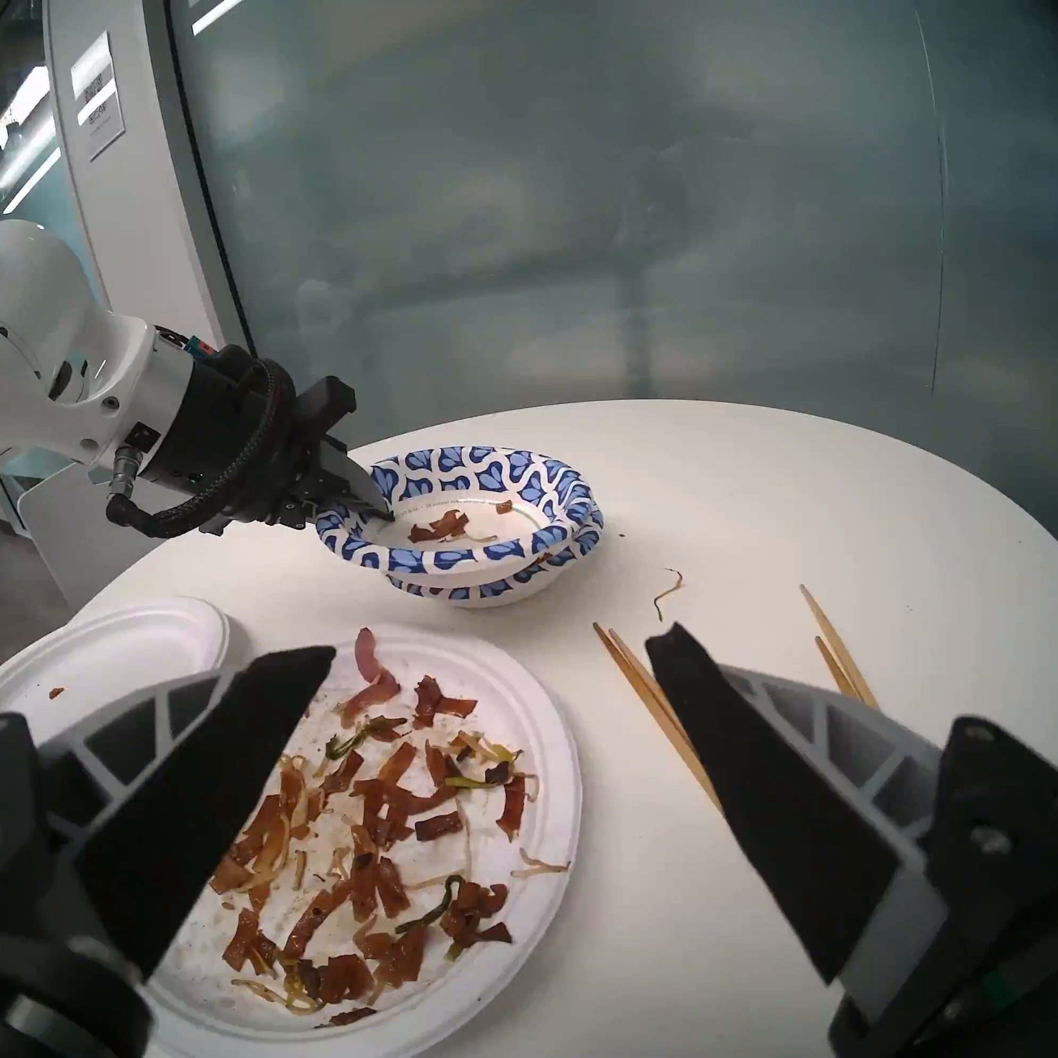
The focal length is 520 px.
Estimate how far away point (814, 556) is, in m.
0.37
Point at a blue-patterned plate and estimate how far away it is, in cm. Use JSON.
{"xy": [468, 479], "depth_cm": 43.0}
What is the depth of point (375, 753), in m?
0.28
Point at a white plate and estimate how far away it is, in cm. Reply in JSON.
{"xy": [482, 670], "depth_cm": 30.6}
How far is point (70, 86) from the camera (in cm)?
102.8
